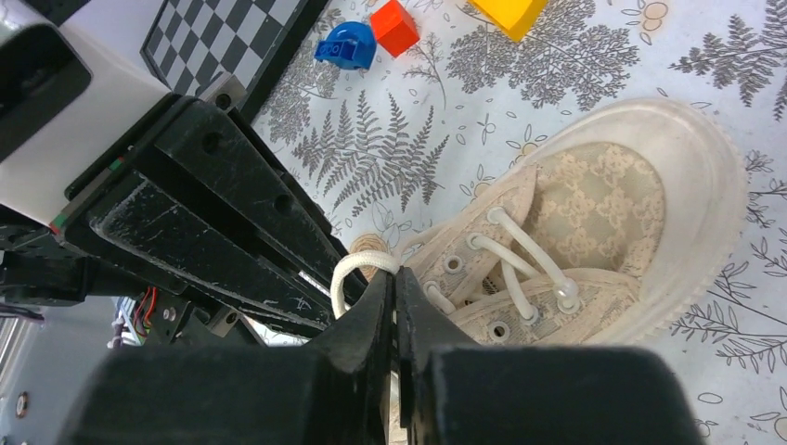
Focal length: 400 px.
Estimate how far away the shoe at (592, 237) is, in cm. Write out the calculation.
Physical size ≈ 9.2 cm
Edge pixels: (531, 154), (658, 327)
Size in the image = √((658 − 531)² + (327 − 154)²) = 215 px
Distance = focal length × physical size ÷ size in the image = 400 × 9.2 ÷ 215 = 17.1 cm
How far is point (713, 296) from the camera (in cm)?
18.0
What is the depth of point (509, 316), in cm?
17.3
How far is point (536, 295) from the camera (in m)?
0.169
